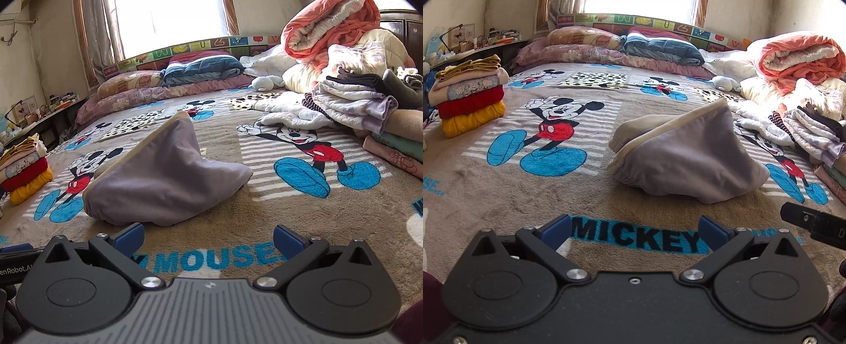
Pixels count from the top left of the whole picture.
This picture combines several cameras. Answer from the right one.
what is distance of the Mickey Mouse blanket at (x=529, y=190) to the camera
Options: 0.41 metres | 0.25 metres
0.25 metres
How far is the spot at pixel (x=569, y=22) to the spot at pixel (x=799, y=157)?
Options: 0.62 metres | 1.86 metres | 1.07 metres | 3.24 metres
1.86 metres
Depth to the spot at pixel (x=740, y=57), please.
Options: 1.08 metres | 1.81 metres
1.08 metres
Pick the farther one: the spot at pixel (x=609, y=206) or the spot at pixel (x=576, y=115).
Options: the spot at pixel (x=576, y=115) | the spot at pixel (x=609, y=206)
the spot at pixel (x=576, y=115)
